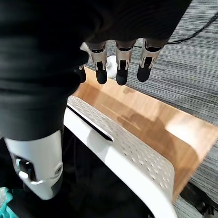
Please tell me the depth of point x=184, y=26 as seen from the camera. 65.6cm.
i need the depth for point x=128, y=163 9.6cm.
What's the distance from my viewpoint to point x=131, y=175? 9.2cm.
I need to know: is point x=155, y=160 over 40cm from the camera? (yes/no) No.
